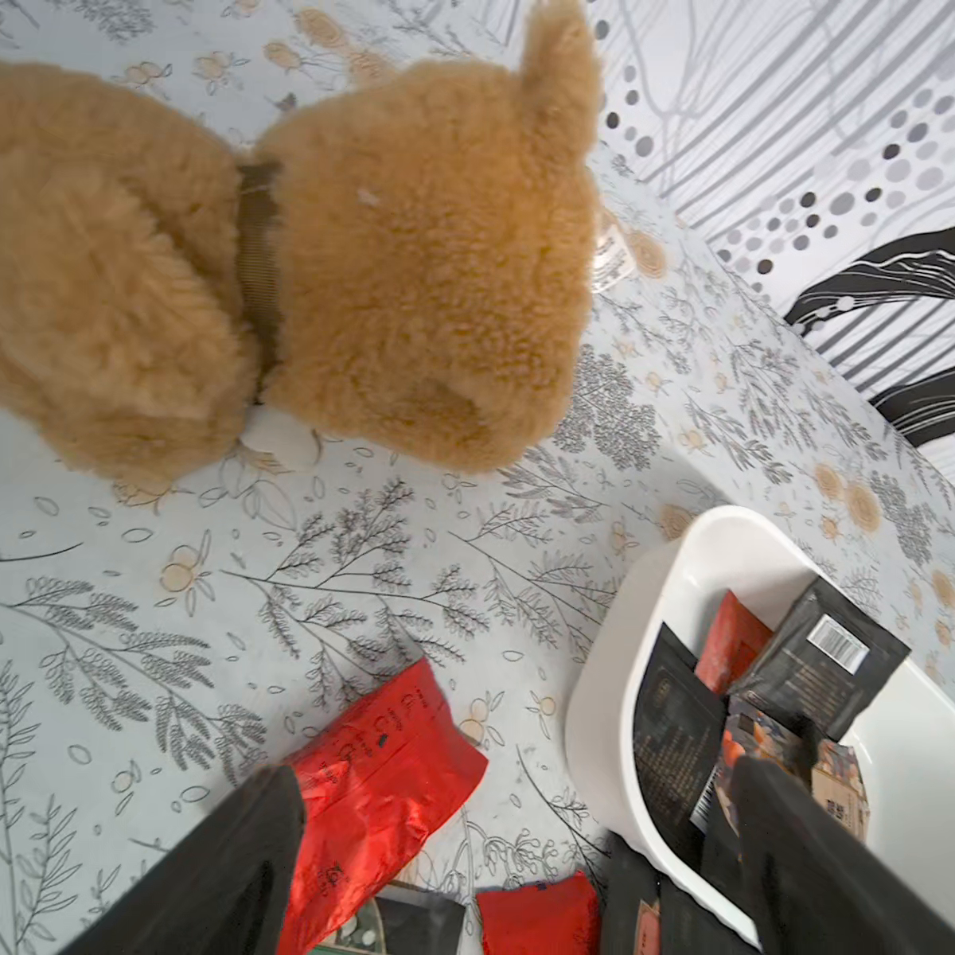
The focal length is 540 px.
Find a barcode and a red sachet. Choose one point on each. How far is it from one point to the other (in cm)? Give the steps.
Barcode: at (833, 641), depth ≈ 28.8 cm
Red sachet: at (387, 773), depth ≈ 20.3 cm
Gap across the image ≈ 22.1 cm
Depth gap = 28.8 − 20.3 = 8.5 cm
Straight-line distance = √(gap across the image² + depth gap²) = √(22.1² + 8.5²) = 23.7 cm
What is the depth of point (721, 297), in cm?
43.9
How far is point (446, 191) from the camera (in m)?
0.167
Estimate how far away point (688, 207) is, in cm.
45.1
